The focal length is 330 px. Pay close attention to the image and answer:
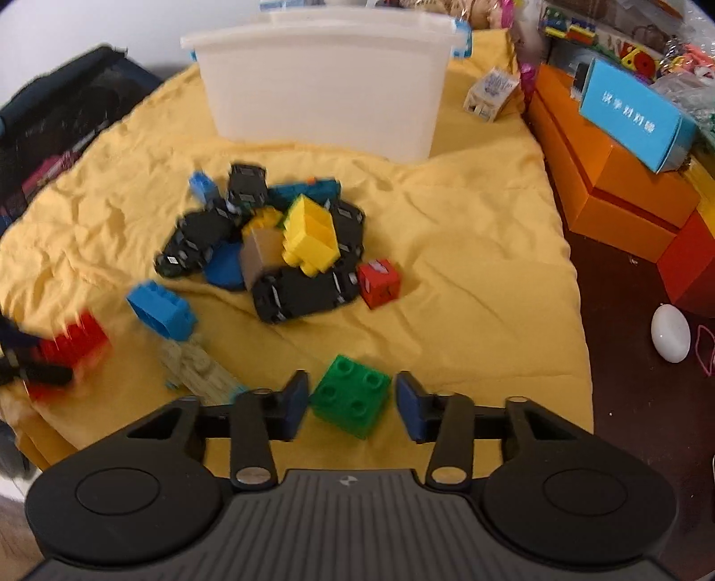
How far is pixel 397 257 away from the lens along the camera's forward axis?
0.225 meters

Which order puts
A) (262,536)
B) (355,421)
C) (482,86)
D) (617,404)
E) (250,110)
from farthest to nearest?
(482,86) > (250,110) > (617,404) > (355,421) > (262,536)

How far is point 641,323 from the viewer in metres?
0.212

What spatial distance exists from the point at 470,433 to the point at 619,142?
11.38 inches

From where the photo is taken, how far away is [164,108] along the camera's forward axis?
39.4 cm

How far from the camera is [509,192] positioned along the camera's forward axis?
0.269 m

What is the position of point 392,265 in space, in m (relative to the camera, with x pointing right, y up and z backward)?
(0.024, 0.026, -0.220)

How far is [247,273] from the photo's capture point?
0.200 m

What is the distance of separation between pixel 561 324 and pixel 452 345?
3.14 inches

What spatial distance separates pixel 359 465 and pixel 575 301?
181mm

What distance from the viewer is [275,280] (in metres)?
0.190

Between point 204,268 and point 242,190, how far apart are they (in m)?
0.063

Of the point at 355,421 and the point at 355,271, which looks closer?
the point at 355,421

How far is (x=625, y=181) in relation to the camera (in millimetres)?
207

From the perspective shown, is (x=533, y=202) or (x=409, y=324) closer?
(x=409, y=324)

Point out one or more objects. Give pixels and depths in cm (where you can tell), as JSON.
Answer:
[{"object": "blue box", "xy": [634, 113]}, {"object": "green brick", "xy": [350, 395], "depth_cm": 15.2}, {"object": "toy dinosaur", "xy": [196, 364], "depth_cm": 16.5}, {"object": "white container", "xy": [321, 80], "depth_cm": 24.4}, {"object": "blue brick", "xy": [161, 311], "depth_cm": 17.8}, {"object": "red cube", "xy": [379, 282], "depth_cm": 19.5}]

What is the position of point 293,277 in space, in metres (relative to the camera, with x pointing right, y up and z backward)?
(-0.036, 0.015, -0.192)

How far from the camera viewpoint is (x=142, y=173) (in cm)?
29.8
